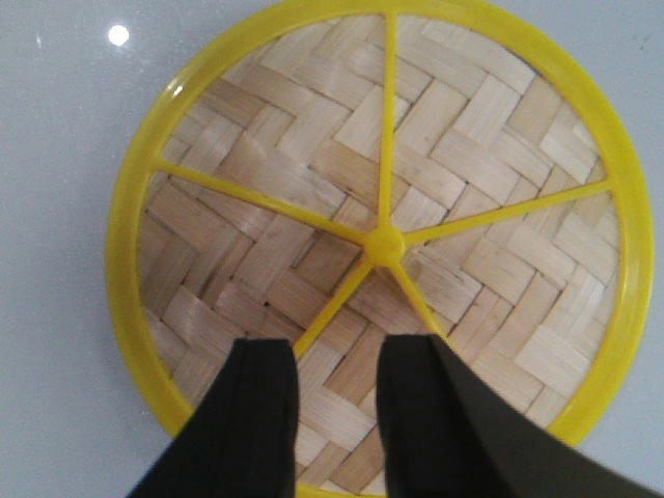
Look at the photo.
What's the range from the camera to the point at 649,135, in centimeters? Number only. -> 22.7
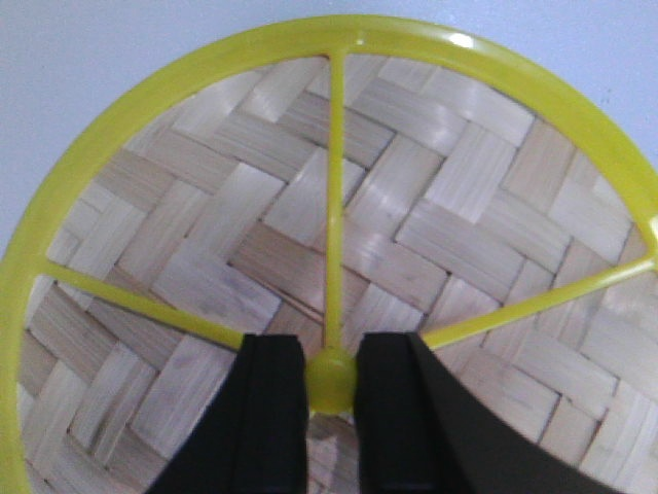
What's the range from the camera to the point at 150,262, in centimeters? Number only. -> 15.2
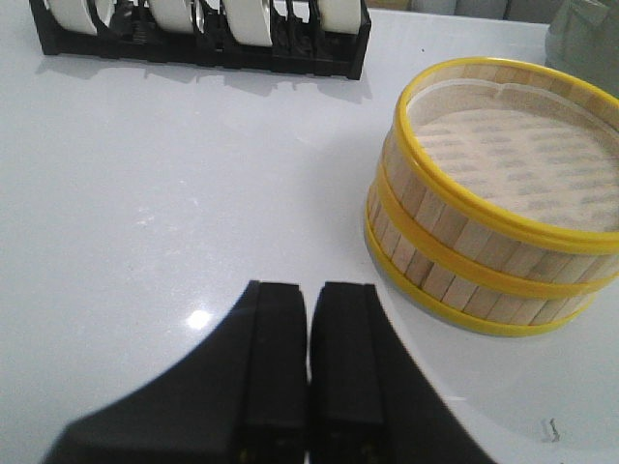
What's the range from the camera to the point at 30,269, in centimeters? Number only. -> 37.9
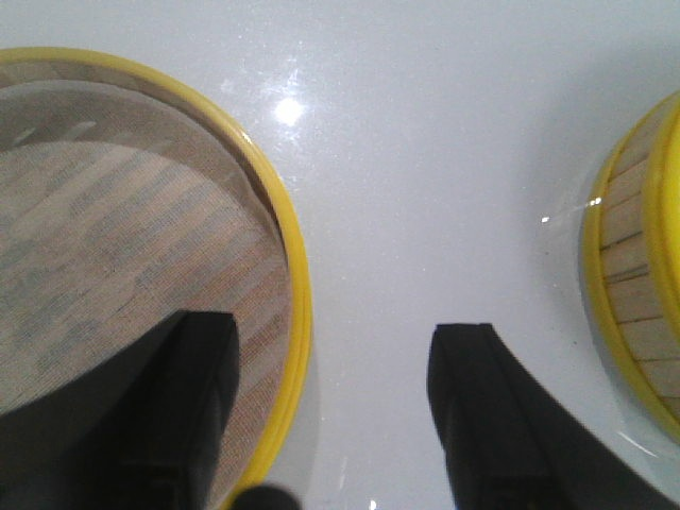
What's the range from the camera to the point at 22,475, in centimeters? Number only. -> 6.1
